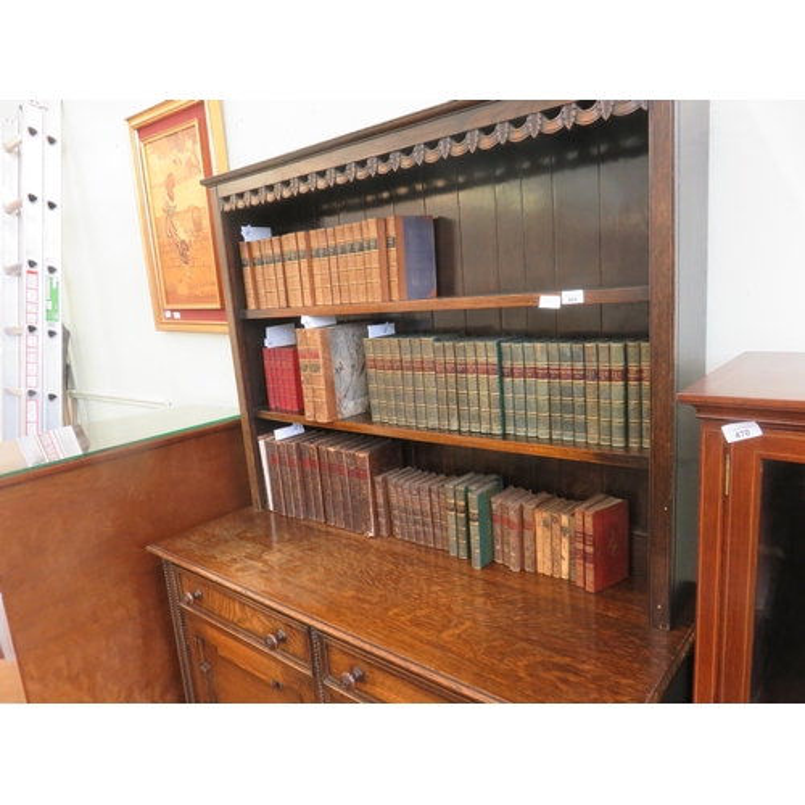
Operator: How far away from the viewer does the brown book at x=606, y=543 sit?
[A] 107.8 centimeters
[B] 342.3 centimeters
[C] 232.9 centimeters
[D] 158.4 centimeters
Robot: [D]
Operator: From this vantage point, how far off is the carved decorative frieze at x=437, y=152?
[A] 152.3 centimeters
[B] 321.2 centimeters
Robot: [A]
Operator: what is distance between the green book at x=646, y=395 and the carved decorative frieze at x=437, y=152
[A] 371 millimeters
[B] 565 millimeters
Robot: [B]
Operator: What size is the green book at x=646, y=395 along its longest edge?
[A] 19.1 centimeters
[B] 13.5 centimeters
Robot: [A]
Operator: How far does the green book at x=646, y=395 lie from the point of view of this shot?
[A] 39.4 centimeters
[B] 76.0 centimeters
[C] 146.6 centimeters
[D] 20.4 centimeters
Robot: [C]
